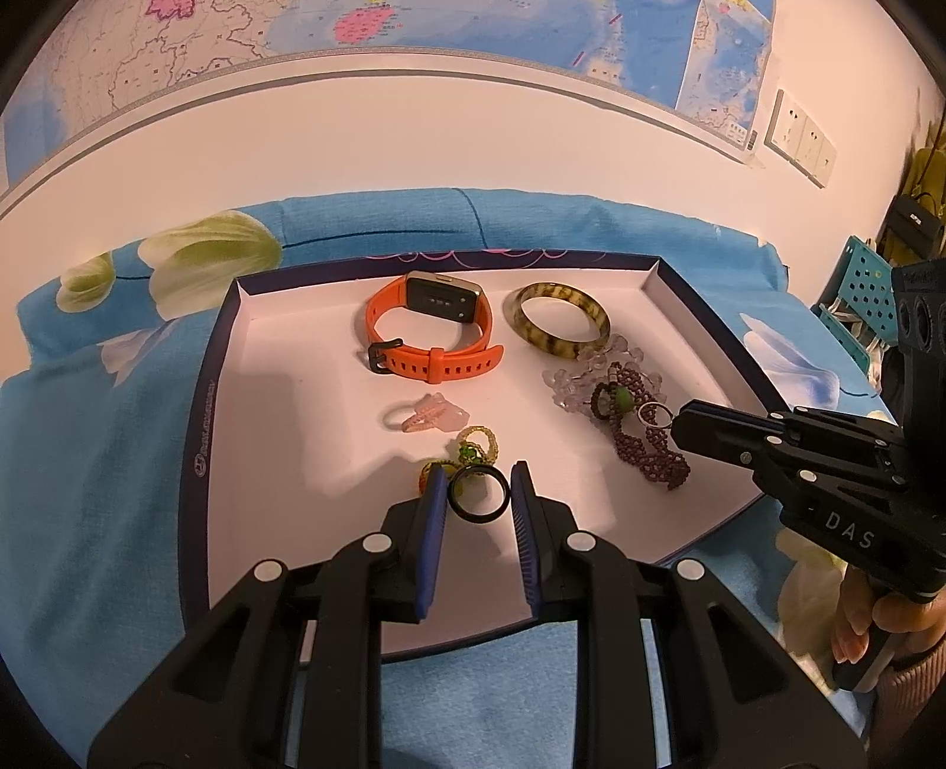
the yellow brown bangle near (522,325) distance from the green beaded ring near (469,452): 3.4 inches
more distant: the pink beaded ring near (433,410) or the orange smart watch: The orange smart watch
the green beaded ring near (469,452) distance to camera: 5.8 inches
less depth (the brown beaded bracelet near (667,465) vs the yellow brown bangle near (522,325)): The brown beaded bracelet
